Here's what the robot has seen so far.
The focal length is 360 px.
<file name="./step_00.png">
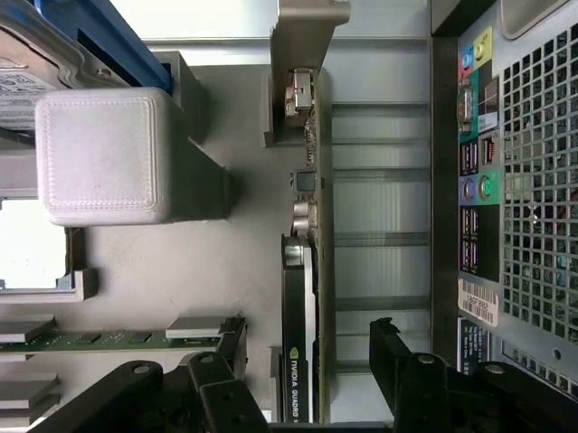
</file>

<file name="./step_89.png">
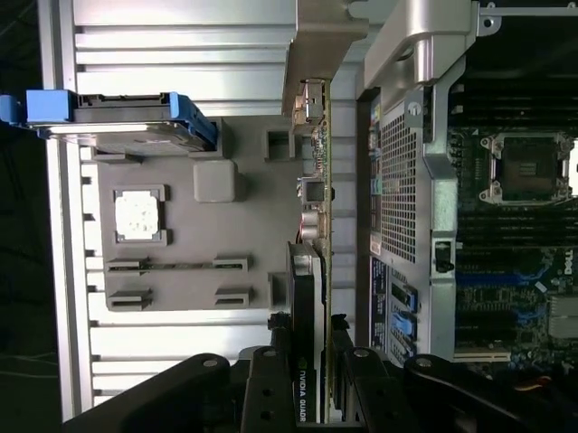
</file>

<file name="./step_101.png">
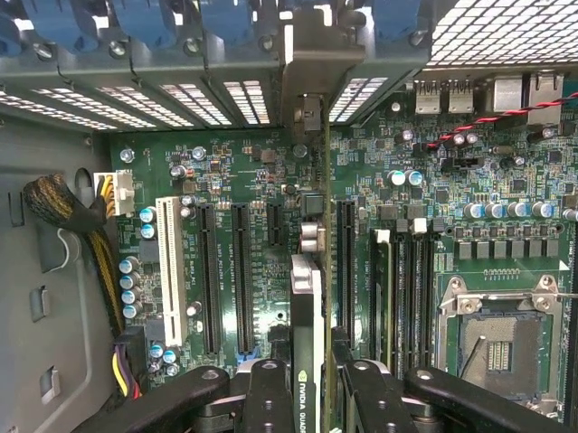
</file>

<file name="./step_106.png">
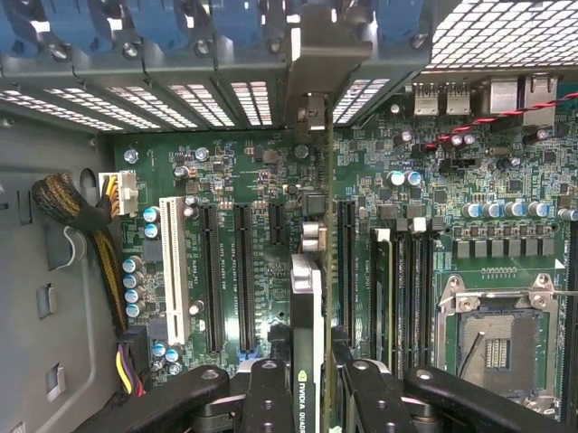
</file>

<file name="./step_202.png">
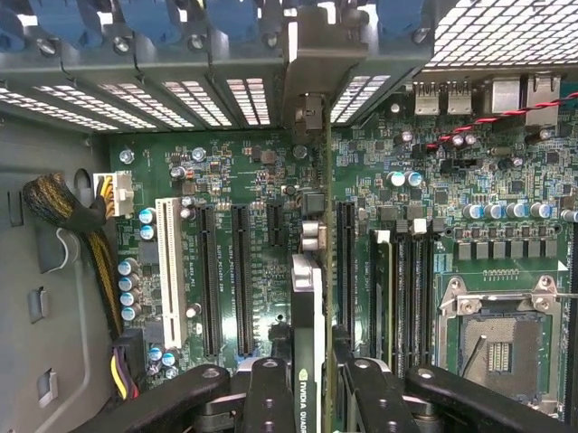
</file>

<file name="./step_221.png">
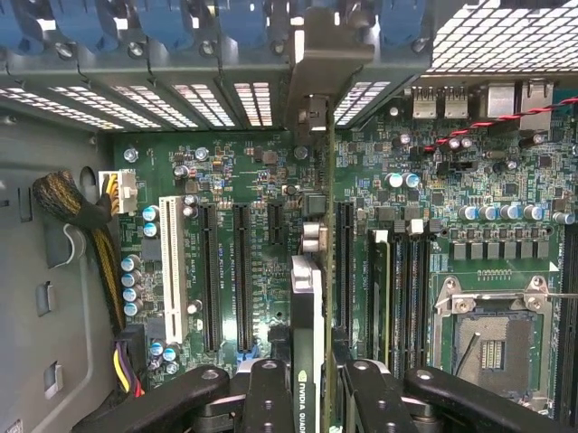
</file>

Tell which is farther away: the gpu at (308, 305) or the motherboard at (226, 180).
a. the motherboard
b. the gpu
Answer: a.
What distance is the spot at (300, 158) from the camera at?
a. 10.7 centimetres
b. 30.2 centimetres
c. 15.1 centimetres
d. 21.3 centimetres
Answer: d.
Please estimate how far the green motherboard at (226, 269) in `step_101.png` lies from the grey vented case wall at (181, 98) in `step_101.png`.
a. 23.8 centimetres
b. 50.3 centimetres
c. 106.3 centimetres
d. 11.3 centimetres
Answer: d.
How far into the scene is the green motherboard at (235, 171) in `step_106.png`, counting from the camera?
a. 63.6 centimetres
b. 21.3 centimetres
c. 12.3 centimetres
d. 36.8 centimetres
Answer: b.
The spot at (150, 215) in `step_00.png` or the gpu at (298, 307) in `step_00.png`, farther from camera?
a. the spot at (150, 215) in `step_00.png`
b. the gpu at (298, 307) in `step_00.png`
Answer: b.
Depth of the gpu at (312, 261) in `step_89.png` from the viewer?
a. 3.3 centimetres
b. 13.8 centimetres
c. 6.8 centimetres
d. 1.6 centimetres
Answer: b.
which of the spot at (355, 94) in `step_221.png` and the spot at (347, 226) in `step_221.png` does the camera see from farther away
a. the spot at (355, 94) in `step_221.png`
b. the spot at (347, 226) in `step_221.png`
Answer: b.
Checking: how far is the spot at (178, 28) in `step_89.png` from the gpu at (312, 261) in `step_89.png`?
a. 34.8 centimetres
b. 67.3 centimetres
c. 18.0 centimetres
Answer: a.
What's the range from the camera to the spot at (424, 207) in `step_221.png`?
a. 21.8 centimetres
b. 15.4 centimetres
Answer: a.
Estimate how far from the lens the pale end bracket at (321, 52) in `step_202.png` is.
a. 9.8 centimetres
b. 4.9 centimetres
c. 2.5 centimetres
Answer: a.
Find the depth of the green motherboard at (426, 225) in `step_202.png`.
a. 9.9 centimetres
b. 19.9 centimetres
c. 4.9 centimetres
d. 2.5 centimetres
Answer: b.
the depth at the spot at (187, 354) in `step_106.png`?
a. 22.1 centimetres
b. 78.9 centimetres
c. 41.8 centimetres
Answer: a.
